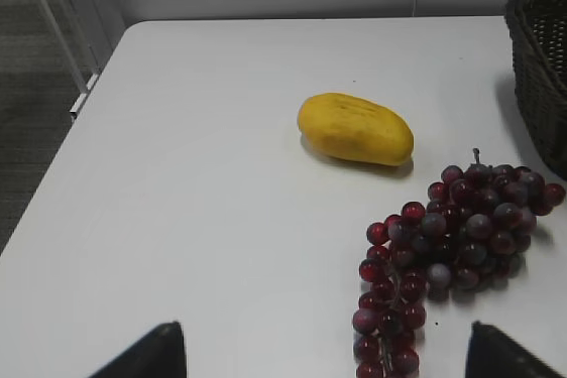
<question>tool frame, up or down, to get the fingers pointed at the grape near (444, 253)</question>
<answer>Down</answer>
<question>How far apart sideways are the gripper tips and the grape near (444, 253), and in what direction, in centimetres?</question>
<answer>Right: 9.6 cm</answer>
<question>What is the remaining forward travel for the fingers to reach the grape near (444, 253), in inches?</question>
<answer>9.6 in</answer>
